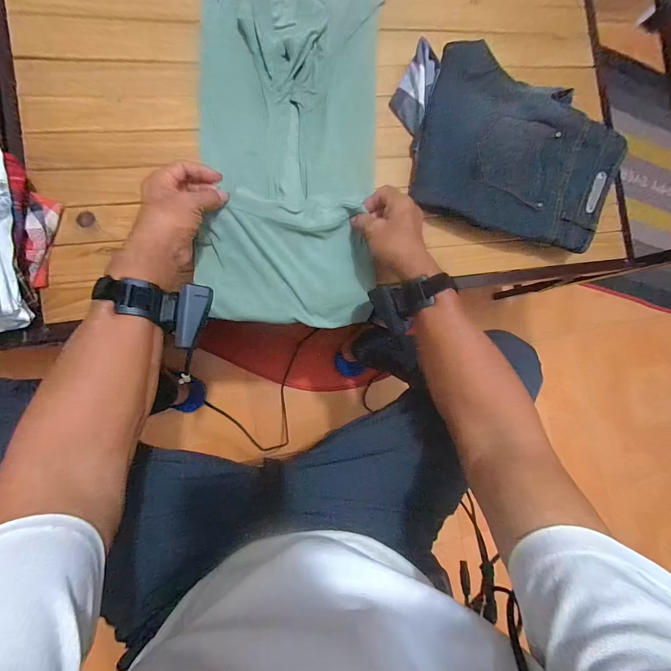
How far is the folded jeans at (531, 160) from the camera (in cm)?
49.8
